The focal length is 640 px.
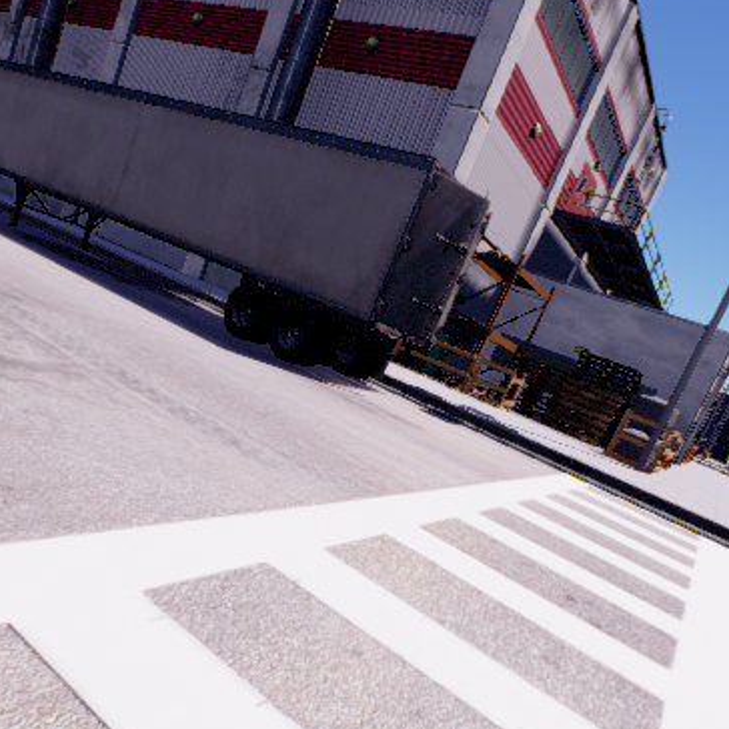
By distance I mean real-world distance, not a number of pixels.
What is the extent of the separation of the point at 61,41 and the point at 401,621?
109 ft

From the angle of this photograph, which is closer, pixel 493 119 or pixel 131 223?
pixel 131 223

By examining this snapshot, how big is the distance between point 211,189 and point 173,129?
1.94m

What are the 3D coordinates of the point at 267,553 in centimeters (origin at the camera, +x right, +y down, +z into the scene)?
(-52, 100, 325)

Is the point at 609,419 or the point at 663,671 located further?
the point at 609,419

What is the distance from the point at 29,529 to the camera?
99.1 inches

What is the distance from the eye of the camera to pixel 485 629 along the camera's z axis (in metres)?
3.43

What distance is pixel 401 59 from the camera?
2087 centimetres

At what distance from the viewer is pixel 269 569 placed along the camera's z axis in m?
3.07

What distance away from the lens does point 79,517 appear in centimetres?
280

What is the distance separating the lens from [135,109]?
14.9m

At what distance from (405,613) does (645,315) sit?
23315 mm

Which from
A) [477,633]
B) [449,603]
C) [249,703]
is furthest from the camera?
[449,603]

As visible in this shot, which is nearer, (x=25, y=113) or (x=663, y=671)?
(x=663, y=671)

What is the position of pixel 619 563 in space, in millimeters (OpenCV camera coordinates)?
(2524, 2014, 6408)

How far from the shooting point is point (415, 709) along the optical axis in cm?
239

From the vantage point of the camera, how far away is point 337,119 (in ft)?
71.2

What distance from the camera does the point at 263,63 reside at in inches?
914

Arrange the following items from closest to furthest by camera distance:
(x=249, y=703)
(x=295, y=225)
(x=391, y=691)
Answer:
(x=249, y=703) → (x=391, y=691) → (x=295, y=225)

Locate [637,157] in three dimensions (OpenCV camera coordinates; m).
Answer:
(13.58, -10.13, 34.95)

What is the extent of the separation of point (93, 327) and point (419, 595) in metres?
5.66

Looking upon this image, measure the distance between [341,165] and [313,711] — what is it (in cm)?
1075

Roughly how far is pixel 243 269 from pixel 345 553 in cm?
963
